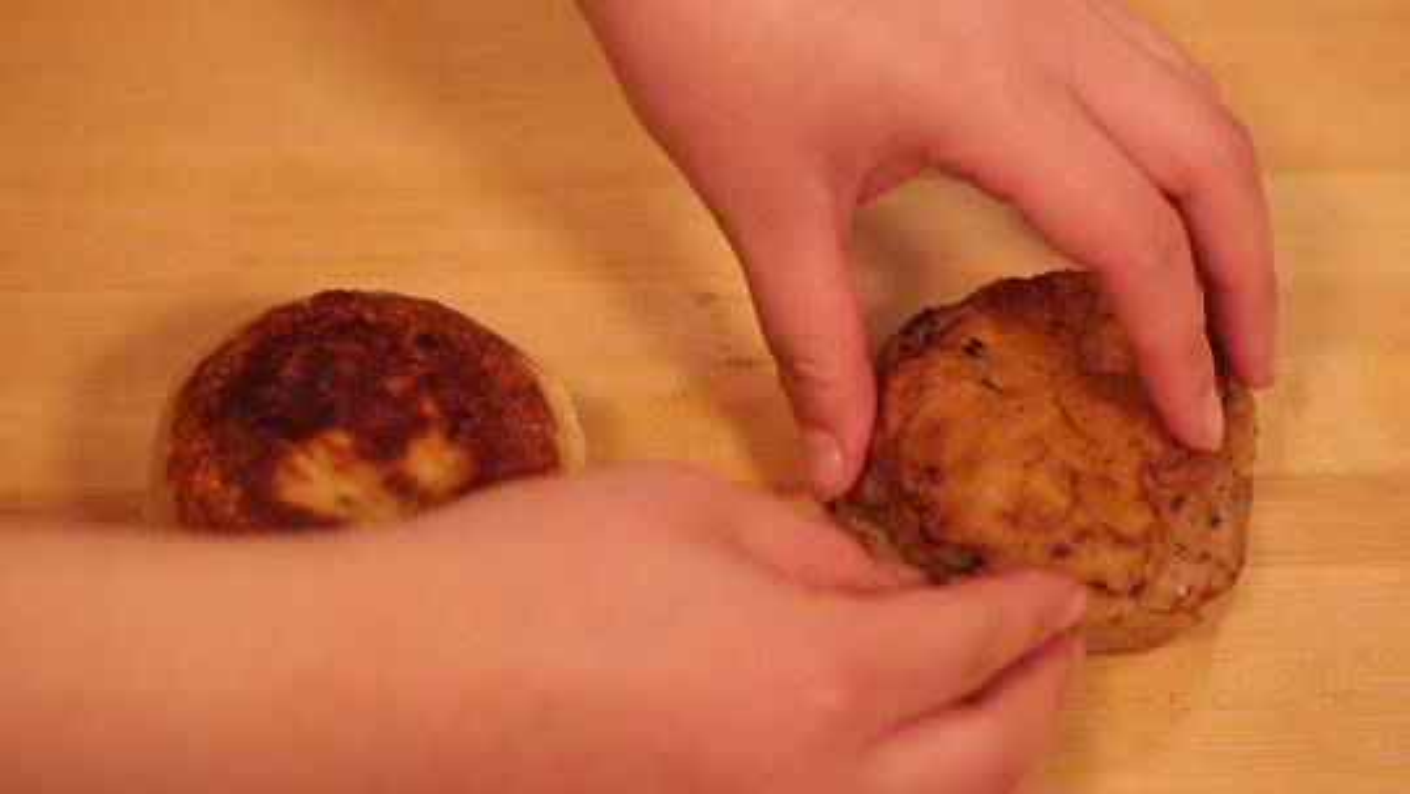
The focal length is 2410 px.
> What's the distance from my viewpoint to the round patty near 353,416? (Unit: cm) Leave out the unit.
50.9
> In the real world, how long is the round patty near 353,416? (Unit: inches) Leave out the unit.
3.4
